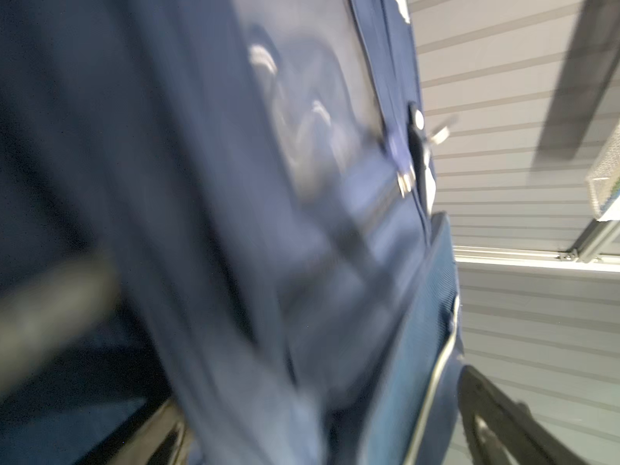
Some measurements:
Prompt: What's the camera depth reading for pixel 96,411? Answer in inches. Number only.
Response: 3.2

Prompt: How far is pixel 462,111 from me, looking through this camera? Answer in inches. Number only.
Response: 17.9

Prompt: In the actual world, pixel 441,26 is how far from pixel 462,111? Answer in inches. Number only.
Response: 5.8

